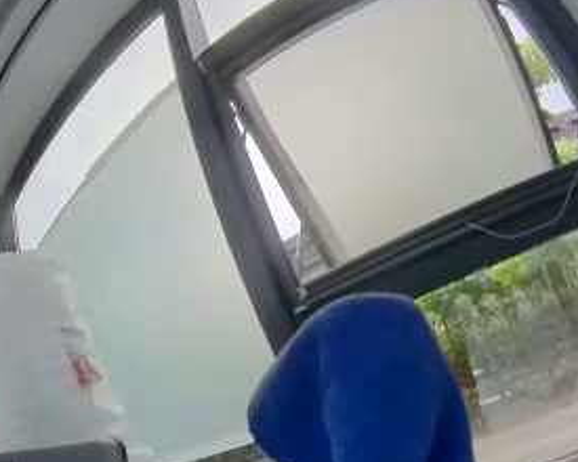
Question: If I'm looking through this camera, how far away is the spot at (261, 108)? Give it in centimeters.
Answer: It's 109.5 cm away.

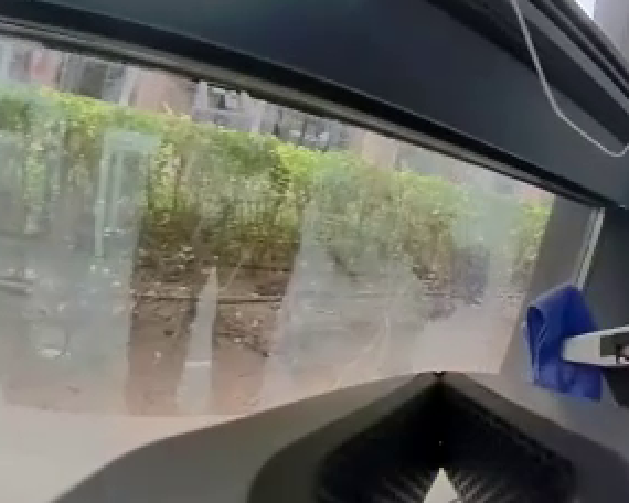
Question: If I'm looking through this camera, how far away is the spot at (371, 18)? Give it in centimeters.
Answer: It's 14.2 cm away.

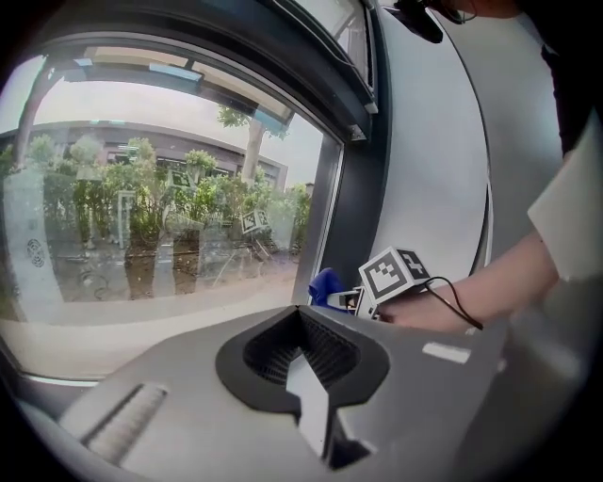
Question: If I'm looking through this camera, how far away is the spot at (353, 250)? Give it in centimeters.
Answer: It's 35.7 cm away.

